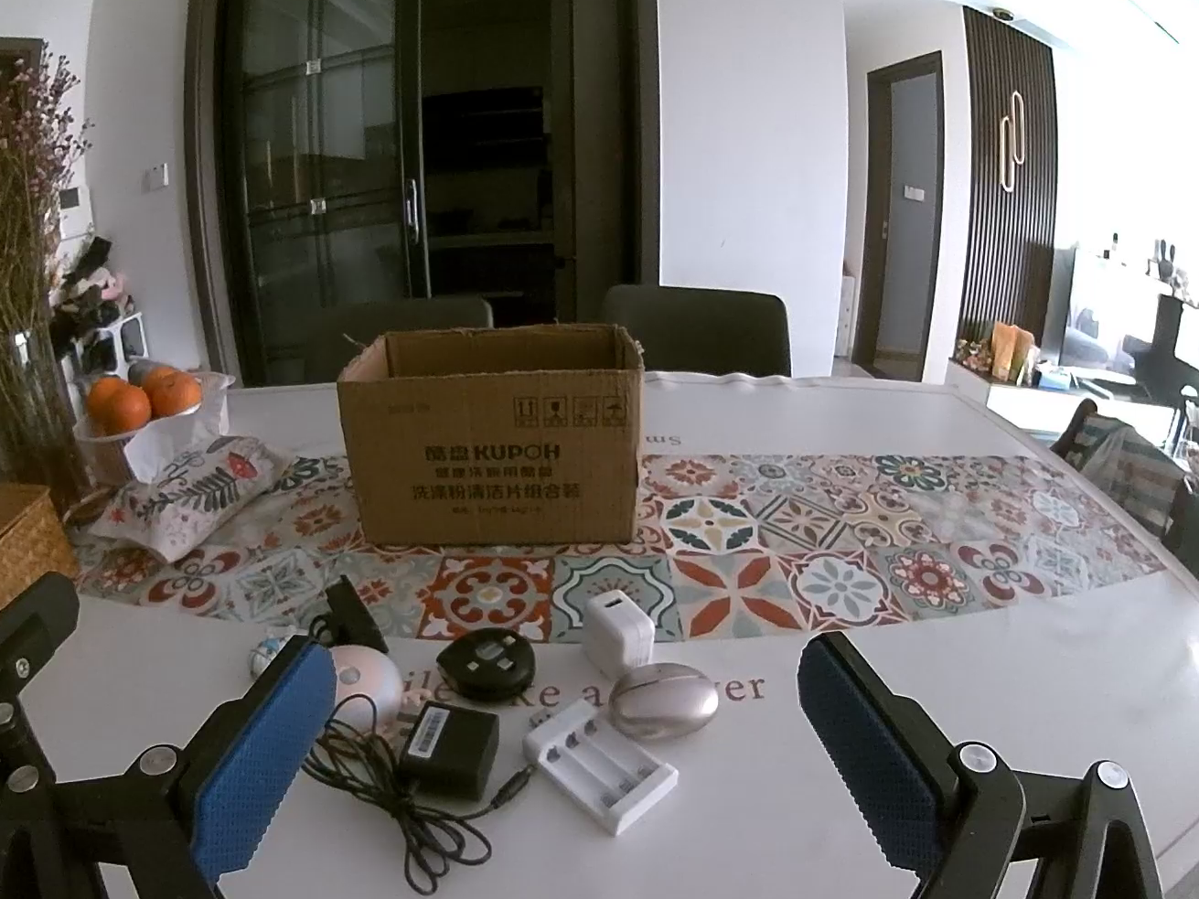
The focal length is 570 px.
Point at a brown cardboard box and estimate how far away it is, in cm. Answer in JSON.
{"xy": [476, 435], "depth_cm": 41.2}
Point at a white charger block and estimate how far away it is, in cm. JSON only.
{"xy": [619, 633], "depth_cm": 31.4}
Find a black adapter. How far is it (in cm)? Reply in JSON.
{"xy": [452, 744], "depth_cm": 25.9}
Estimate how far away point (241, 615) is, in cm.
38.3
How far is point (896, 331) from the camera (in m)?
3.282
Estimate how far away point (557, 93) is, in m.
1.528
